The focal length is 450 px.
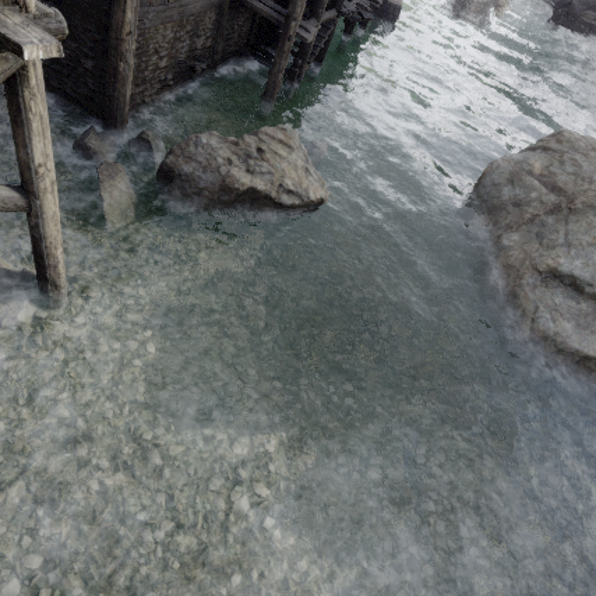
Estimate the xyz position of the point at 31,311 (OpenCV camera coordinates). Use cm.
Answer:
(-450, 24, 715)

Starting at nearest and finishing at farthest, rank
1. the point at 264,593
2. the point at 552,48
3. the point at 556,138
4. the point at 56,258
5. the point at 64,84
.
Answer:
1. the point at 264,593
2. the point at 56,258
3. the point at 64,84
4. the point at 556,138
5. the point at 552,48

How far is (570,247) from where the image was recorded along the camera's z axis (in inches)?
464

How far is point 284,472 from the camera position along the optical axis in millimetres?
7247

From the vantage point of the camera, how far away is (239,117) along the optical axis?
13913 mm

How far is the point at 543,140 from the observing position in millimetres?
15589

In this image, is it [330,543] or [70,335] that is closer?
[330,543]

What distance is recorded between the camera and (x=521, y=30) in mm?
41614

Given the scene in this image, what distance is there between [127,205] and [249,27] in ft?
31.6

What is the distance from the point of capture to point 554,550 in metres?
8.07

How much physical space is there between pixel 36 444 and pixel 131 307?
2872 millimetres

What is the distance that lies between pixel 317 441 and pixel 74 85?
31.5 ft

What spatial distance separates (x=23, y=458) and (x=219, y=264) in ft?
17.3

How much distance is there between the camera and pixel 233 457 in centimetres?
708

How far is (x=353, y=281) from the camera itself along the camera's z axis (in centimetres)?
1103

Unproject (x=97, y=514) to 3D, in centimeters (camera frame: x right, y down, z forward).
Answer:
(-274, 294, 581)

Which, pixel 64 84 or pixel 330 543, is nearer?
pixel 330 543

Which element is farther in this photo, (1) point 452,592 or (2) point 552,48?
(2) point 552,48

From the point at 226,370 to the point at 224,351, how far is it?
0.42 m

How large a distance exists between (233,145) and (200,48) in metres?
4.93

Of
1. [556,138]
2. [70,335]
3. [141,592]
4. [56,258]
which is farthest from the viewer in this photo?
[556,138]

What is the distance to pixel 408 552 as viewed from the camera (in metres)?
7.10

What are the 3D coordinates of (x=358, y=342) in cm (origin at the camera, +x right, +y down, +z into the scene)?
(125, 97, 978)
